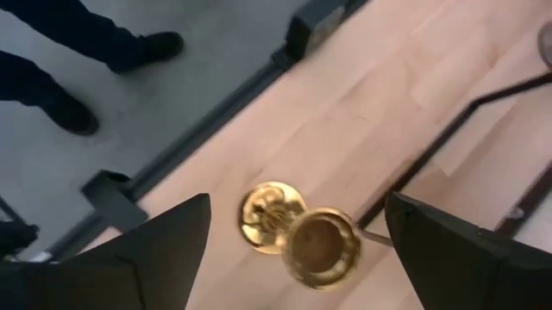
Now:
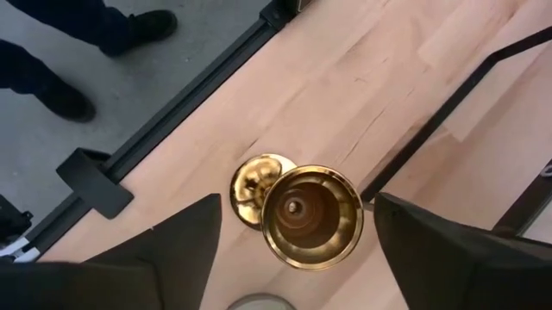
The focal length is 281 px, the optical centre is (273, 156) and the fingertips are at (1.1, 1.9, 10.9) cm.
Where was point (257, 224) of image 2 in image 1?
[260, 244]
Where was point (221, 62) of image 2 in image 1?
[234, 97]
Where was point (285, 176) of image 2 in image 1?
[305, 217]
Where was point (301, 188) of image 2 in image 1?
[315, 223]
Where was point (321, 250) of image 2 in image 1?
[326, 274]
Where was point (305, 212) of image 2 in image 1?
[316, 243]
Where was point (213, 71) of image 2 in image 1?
[227, 105]
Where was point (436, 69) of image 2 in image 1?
[427, 109]
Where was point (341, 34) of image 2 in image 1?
[343, 76]
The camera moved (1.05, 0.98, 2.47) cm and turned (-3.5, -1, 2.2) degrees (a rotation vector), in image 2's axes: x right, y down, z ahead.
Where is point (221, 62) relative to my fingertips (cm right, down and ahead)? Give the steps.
In image 1: (234, 97)
Lens distortion: small
Corrected for the turn = (234, 97) rotated by (3.5, 1, -2.2) degrees = (236, 80)
Disparity in y = 80 - 62 = 18 px
Pixels from centre = 80 - 156 = -76 px
Depth = (focal length × move down - pixels from centre × move ahead) / disparity = (281 × 0.98 - (-76) × 2.47) / 18 = (275.38 - (-187.72)) / 18 = 463.1 / 18 = 25.7 cm
Right of the camera = (x - centre x) × depth / focal length = (221 - 273) × 25.7 / 281 = -4.8 cm
Down from the camera = (y - centre y) × depth / focal length = (62 - 156) × 25.7 / 281 = -8.6 cm
From the fingertips = (right, down, depth) - fingertips = (-4.8, -8.6, 25.7) - (1.1, 1.9, 10.9) = (-5.9, -10.5, 14.8) cm
Is that point where the fingertips would close? no
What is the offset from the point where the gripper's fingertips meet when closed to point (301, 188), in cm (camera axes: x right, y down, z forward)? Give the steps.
In image 1: (315, 223)
Lens distortion: small
Corrected for the turn = (315, 223) rotated by (3.5, 1, -2.2) degrees = (322, 204)
Disparity in x = 322 - 301 = 21 px
Pixels from centre = 322 - 273 = 49 px
Depth = (focal length × move right - pixels from centre × move ahead) / disparity = (281 × 1.05 - 49 × 2.47) / 21 = (295.05 - 121.03) / 21 = 174.02 / 21 = 8.3 cm
Right of the camera = (x - centre x) × depth / focal length = (301 - 273) × 8.3 / 281 = 0.8 cm
Down from the camera = (y - centre y) × depth / focal length = (188 - 156) × 8.3 / 281 = 0.9 cm
From the fingertips = (right, down, depth) - fingertips = (0.8, 0.9, 8.3) - (1.1, 1.9, 10.9) = (-0.3, -1.0, -2.6) cm
Is that point where the fingertips would close? maybe
